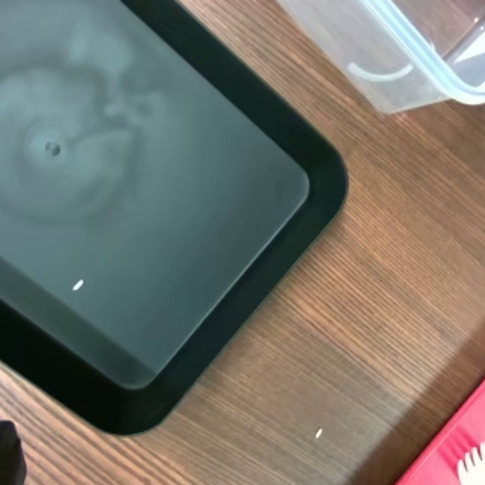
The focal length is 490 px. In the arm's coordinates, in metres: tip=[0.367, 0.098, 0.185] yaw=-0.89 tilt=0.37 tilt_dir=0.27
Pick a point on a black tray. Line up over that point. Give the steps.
Black tray: at (123, 407)
Spot straight below the gripper: (210, 292)
Gap right in the image ≈ -0.050 m
Gap up in the image ≈ -0.064 m
Image right, in the arm's axes = (cos(yaw), sin(yaw)) = (cos(-0.89), sin(-0.89)) = (0.629, -0.777)
Image up, in the arm's axes = (-sin(yaw), cos(yaw)) = (0.777, 0.629)
Move = gap right × image right + gap up × image up = -0.050 × (0.629, -0.777) + (-0.064) × (0.777, 0.629) = (-0.081, -0.001) m
New position = tip + move = (0.367, 0.098) + (-0.081, -0.001) = (0.286, 0.097) m
Distance to move = √((-0.081)² + (-0.001)²) = 0.081 m
Lined up to begin with (within 0.02 m)? 0.081 ≥ 0.02, so no
